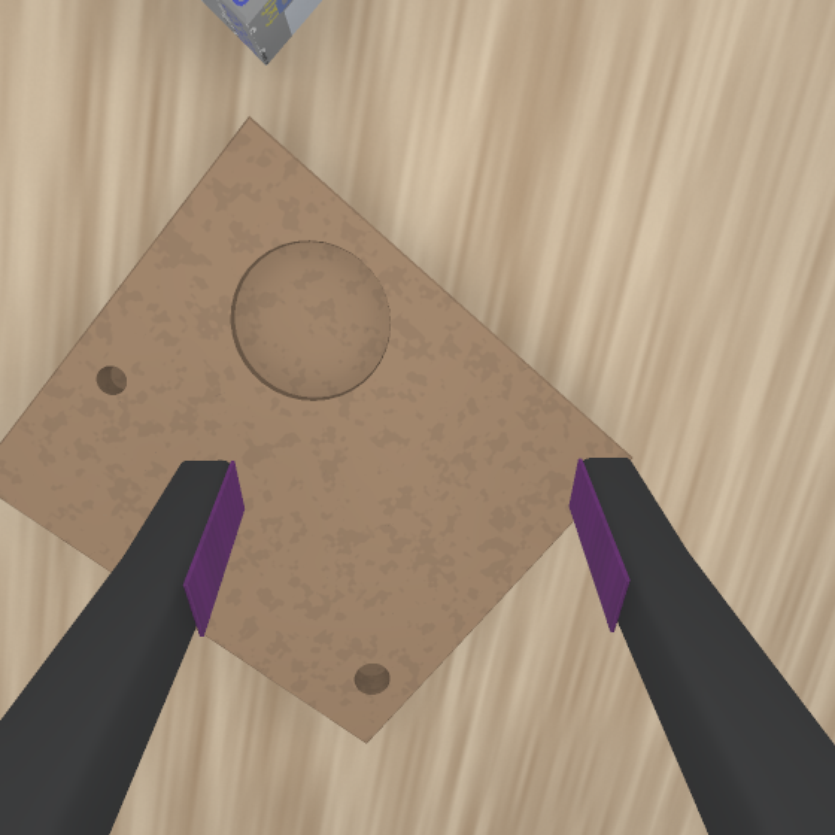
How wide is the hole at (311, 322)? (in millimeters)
36 mm
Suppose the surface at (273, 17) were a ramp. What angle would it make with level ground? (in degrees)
90 degrees
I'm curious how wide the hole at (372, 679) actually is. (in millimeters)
9 mm
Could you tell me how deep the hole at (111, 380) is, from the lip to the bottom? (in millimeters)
7 mm
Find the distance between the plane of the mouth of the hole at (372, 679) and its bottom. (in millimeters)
8 mm
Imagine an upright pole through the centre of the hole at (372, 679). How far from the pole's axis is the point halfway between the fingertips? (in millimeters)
61 mm
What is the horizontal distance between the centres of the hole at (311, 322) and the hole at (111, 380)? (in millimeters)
46 mm
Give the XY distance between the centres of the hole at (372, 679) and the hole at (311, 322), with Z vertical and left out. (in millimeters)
92 mm
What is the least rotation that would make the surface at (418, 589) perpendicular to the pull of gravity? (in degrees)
0 degrees
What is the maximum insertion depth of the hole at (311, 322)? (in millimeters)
4 mm
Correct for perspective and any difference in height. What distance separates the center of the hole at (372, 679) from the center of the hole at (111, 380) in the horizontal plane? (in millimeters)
97 mm
